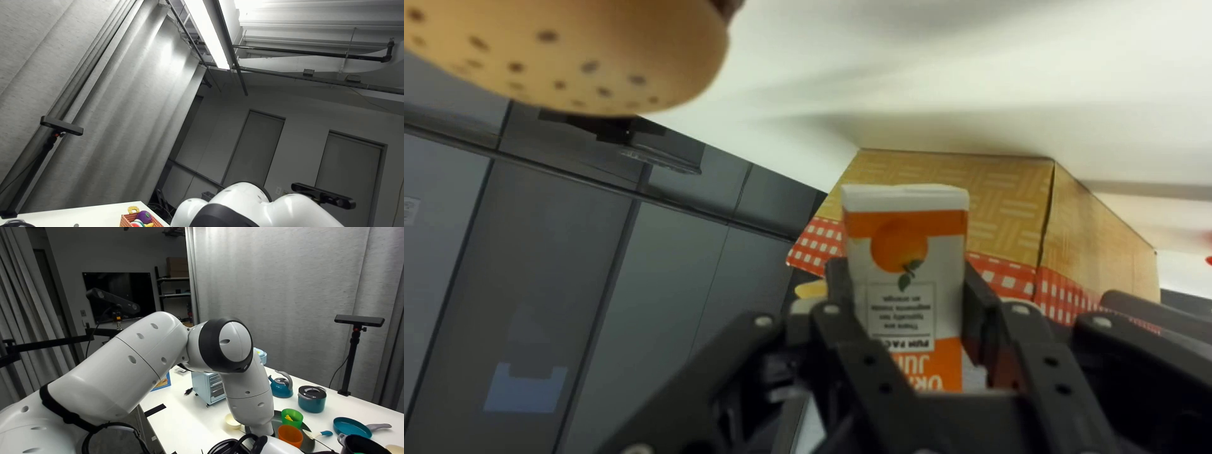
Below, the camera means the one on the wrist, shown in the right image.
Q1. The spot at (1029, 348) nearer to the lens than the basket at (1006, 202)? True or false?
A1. True

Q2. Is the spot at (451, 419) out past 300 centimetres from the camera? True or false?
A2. False

